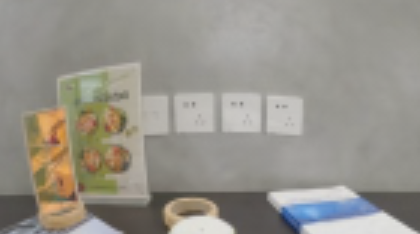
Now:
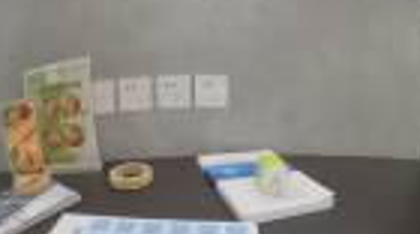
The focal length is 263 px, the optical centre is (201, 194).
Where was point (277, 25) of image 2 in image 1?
[351, 43]
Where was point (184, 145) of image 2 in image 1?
[251, 178]
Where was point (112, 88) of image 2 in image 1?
[167, 104]
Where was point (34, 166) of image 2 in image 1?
[65, 190]
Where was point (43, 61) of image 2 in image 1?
[83, 66]
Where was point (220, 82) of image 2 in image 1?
[294, 105]
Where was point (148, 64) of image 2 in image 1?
[211, 78]
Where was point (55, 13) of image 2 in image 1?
[97, 12]
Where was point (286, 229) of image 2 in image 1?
out of view
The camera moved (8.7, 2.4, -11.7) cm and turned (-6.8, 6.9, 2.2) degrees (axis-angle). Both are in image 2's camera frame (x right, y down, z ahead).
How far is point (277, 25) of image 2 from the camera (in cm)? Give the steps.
In image 1: (351, 43)
Lens distortion: too large to triangulate
Depth by eye ≈ 60.1 cm
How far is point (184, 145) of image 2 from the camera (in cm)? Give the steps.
In image 1: (251, 178)
Lens distortion: small
With the camera's turn undone = (251, 178) rotated by (6.8, -6.9, -2.2) degrees = (218, 145)
Shift in x = 218 − 184 = 34 px
Pixels from centre = 218 − 201 = 17 px
Depth = (focal length × move right − pixels from centre × move ahead) / shift = (263 × 8.7 − 17 × (-11.7)) / 34 = (2288.1 − (-198.9)) / 34 = 2487 / 34 = 73.1 cm
